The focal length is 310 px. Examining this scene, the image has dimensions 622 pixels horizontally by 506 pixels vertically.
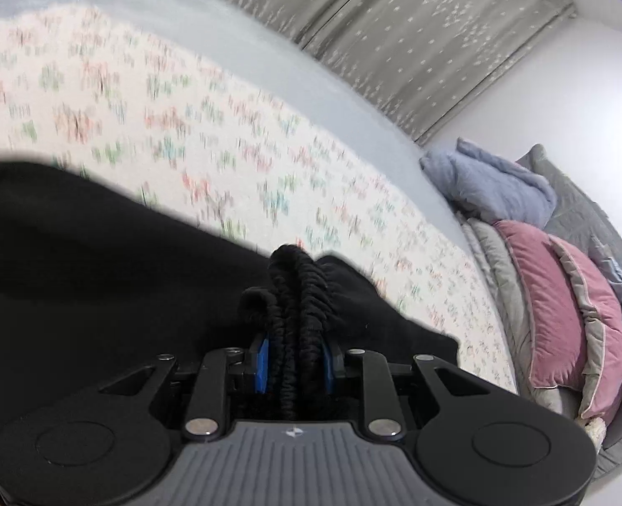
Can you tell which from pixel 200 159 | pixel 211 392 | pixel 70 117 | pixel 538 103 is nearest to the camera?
pixel 211 392

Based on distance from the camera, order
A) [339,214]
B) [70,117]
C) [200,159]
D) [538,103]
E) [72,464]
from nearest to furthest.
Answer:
[72,464], [70,117], [200,159], [339,214], [538,103]

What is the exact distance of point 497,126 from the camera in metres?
1.773

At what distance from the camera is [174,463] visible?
4.7cm

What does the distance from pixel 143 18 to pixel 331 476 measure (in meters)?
0.661

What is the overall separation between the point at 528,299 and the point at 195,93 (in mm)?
866

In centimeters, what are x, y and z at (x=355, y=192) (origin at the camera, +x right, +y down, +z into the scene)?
(7.0, -9.4, 47.9)

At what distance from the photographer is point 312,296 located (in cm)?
13.6

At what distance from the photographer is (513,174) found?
1181mm

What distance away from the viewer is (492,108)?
1.844 metres

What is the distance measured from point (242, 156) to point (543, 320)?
0.758 m

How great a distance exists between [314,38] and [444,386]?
2.178 metres

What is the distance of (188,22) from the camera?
1.626 feet

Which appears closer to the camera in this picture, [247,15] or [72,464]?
[72,464]

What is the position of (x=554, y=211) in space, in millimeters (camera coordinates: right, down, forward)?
(1167, -210, 1150)

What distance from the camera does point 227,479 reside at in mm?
45

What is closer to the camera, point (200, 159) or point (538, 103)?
point (200, 159)

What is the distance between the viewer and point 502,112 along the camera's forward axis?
1758mm

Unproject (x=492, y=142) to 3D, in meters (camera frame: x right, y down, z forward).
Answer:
(1.238, -0.753, 1.765)

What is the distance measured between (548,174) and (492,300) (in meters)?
1.070

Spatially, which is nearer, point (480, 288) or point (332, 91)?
point (480, 288)

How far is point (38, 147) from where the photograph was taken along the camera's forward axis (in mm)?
161

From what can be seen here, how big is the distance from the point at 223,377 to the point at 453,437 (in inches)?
2.44
